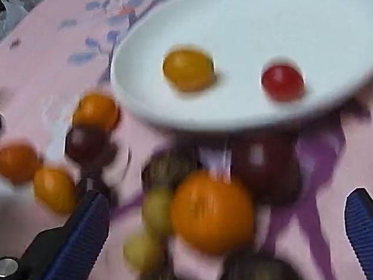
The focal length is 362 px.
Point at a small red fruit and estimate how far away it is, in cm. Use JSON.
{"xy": [282, 81], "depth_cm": 24.8}
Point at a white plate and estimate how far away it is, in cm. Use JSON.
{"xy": [332, 5], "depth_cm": 34.5}
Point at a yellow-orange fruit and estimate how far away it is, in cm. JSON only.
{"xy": [188, 68], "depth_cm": 28.8}
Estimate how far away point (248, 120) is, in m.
0.22
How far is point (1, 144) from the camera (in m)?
0.33
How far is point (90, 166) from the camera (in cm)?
26.1
